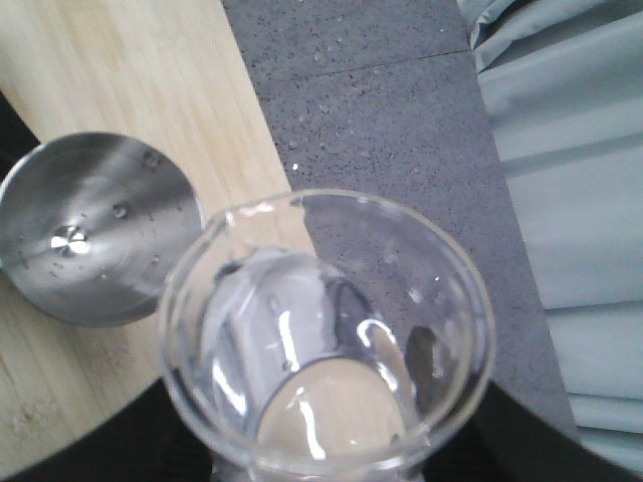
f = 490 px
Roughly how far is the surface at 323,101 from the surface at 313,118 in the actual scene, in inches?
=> It comes to 0.7in.
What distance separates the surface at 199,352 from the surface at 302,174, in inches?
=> ~10.9in
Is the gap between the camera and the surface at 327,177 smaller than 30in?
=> Yes
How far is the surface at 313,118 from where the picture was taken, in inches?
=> It's roughly 14.9in from the lens.
